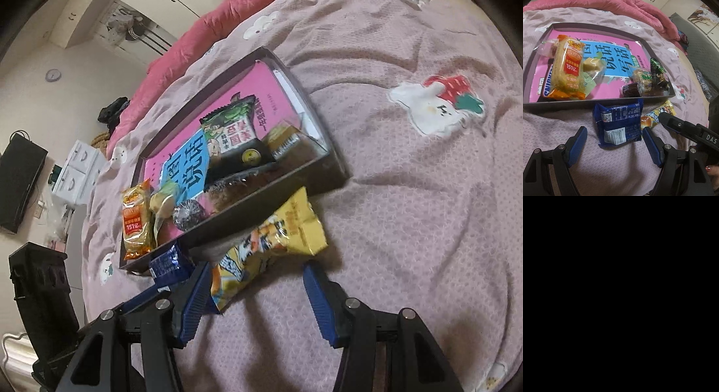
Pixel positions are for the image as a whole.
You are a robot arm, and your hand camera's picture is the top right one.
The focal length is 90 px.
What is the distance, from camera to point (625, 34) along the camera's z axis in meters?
0.253

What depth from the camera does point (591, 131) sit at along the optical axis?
120 mm

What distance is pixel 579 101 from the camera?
9.9 centimetres

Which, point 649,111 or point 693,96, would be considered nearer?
point 649,111

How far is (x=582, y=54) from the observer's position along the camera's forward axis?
11.9cm

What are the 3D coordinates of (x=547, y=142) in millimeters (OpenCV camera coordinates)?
(-94, 57, 81)

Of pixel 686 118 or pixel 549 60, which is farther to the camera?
pixel 686 118

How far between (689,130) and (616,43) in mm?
271

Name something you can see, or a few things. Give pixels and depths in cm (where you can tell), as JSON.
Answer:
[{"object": "grey mat", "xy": [708, 49]}, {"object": "blue packet", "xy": [619, 125], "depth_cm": 11.4}, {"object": "pink quilt", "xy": [632, 10]}, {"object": "yellow packet", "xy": [661, 111]}, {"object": "dark shallow tray", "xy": [575, 104], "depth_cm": 10.2}, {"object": "orange rice-cracker pack", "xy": [567, 69], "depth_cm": 9.2}]

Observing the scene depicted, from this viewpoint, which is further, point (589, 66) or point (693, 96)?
point (693, 96)

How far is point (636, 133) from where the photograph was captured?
0.125 m

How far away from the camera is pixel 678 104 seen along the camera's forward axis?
0.781ft

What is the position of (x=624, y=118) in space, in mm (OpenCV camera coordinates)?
(5, 26, 117)

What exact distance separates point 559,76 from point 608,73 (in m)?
0.101

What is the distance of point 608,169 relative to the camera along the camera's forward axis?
10.4cm

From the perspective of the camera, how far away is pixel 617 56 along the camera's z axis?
210mm

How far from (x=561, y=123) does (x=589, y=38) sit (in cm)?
21.7

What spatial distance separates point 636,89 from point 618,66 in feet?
0.269
